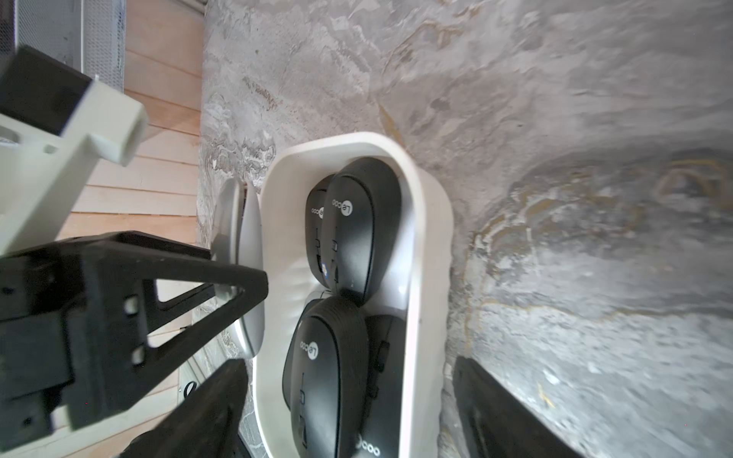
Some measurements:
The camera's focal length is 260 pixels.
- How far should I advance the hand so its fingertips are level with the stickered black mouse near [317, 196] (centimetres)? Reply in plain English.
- In the gripper's forward direction, the gap from the tips to the stickered black mouse near [317, 196] measures 14.7 centimetres.
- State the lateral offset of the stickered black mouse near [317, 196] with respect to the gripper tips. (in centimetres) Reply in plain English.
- The sideways correction needed to align the end effector with the stickered black mouse near [317, 196] is 3.2 centimetres left.
